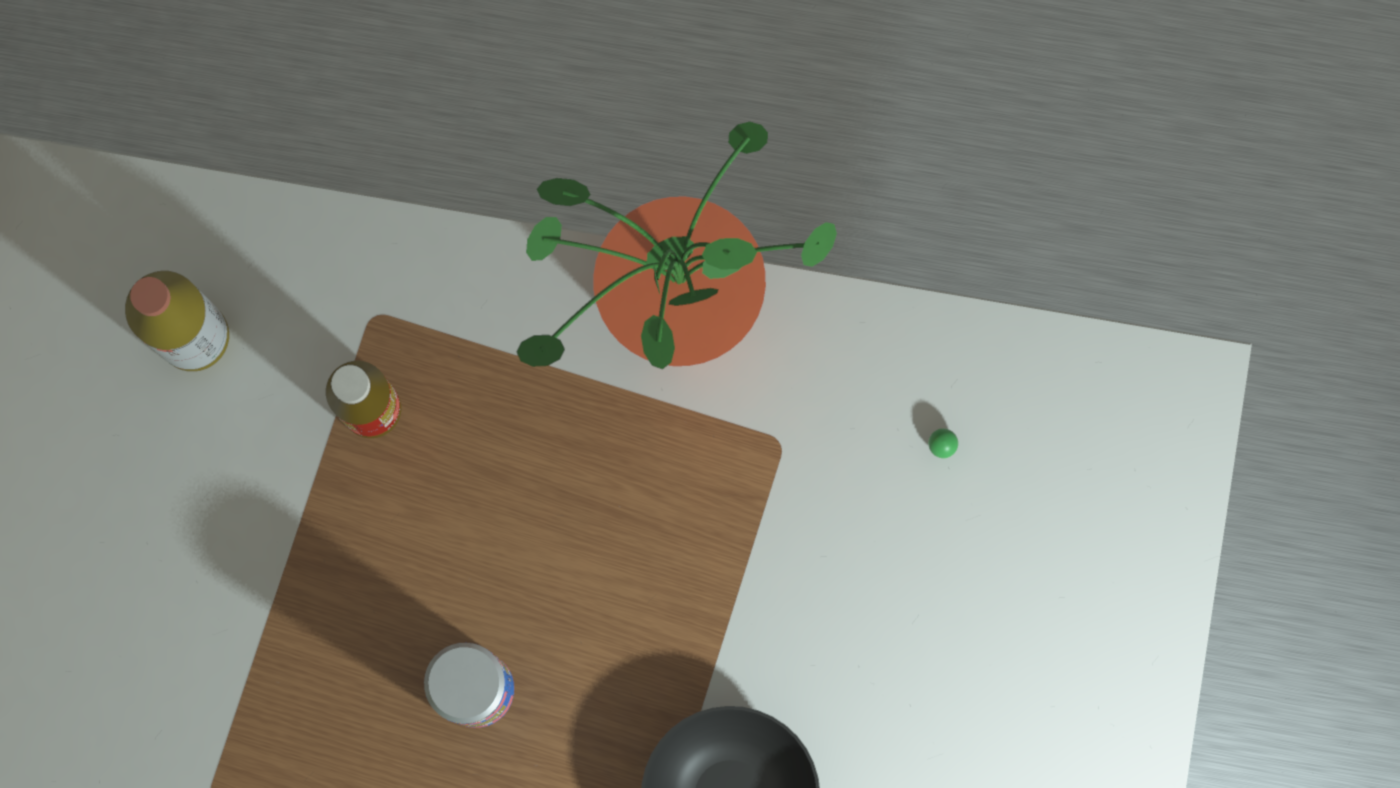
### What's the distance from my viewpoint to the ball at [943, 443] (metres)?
~2.56 metres

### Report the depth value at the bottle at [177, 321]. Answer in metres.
~2.44 metres

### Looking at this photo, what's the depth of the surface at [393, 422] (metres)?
~2.57 metres

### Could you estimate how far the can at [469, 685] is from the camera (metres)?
~2.44 metres

